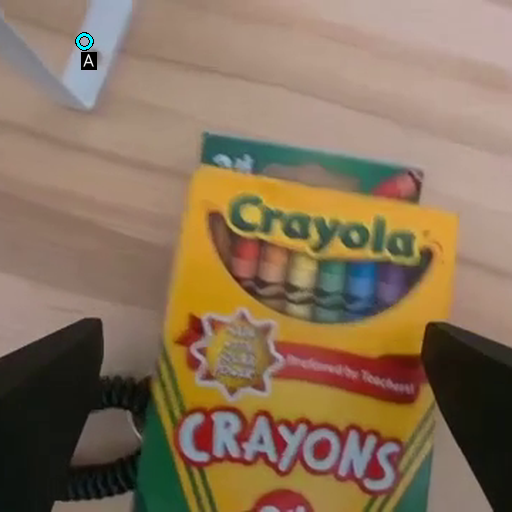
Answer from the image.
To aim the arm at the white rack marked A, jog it 61mm to the left and 71mm up.
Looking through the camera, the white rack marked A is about 162mm away.
